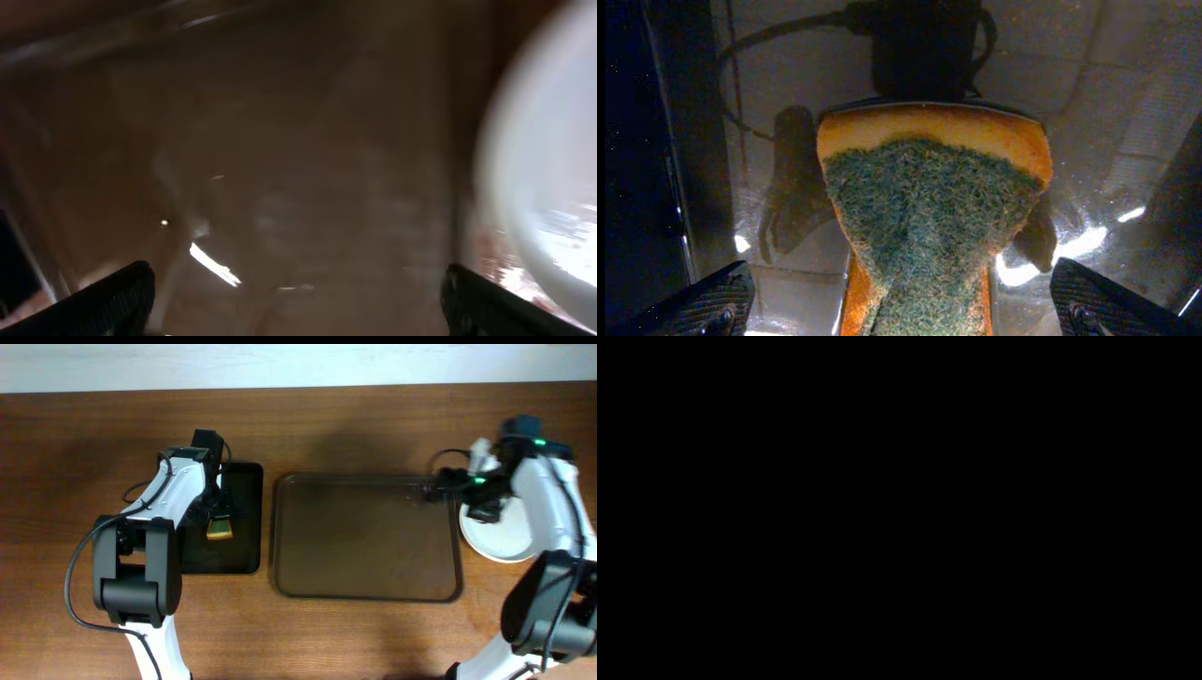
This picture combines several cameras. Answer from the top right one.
Q: I'm teleoperating. How do I nudge the gripper in its own frame to get to the sponge at pixel <932, 214>? Answer in cm. Tell me briefly.
A: 1cm to the right, 3cm up and 1cm back from the fingertips.
